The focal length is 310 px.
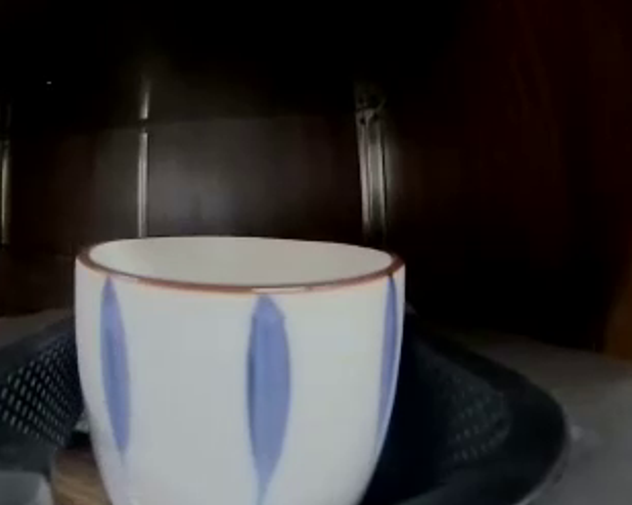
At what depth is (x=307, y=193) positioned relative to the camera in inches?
16.88

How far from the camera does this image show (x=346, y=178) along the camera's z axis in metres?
0.423

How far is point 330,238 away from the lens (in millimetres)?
437

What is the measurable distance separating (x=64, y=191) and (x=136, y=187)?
0.162 m

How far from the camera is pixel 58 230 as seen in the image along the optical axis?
1.463 feet

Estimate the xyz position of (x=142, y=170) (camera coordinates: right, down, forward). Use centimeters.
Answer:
(-27.2, -11.9, 42.3)

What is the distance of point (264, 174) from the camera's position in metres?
0.426

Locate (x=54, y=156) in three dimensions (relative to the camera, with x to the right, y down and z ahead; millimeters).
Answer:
(-474, -149, 416)

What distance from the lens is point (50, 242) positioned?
451mm

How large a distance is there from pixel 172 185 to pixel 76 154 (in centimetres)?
20.7

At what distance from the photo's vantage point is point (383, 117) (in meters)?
0.385

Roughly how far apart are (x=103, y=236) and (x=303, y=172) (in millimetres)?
350

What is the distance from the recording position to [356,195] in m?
0.426

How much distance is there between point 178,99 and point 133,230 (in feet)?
0.738

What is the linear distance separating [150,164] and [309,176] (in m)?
0.251

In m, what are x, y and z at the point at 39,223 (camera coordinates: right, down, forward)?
(-0.514, -0.021, 0.444)

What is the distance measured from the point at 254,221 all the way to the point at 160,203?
15.3 centimetres

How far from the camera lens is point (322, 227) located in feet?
1.429
